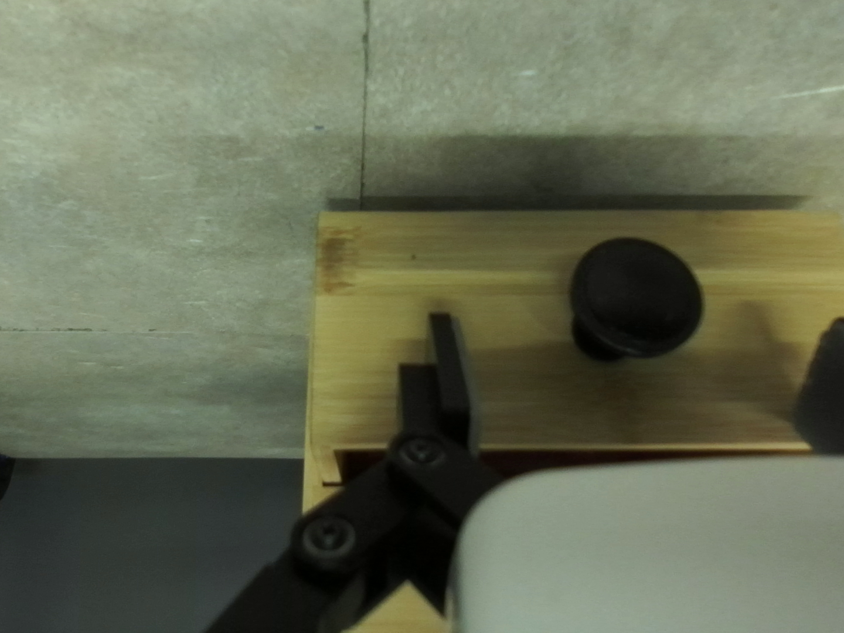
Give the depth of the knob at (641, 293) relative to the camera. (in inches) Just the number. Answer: 6.3
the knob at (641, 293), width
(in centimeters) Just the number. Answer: 3.2
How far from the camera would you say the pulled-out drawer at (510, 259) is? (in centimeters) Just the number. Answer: 17.6
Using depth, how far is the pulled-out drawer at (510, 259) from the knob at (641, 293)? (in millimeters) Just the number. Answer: 36
